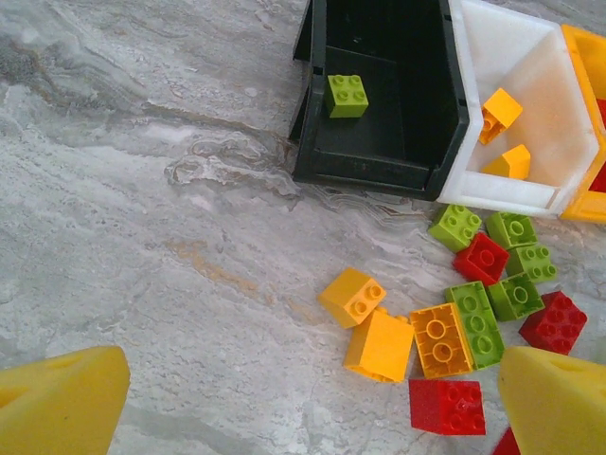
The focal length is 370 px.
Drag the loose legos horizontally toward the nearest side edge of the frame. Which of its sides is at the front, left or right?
right

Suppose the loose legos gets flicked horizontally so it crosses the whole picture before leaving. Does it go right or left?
left

